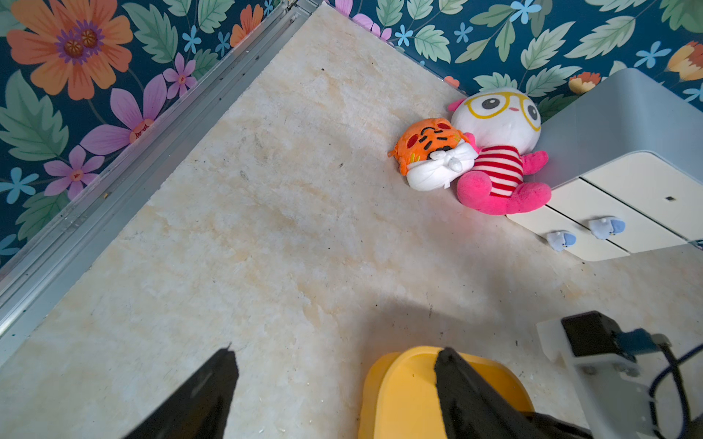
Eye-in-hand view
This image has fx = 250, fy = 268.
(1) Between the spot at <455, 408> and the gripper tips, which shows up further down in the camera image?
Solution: the spot at <455, 408>
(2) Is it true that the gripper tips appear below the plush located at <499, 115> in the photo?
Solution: yes
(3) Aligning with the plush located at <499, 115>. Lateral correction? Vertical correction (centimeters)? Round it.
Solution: 22 to the right and 6 up
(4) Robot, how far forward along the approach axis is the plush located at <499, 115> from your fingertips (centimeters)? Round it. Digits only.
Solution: 31
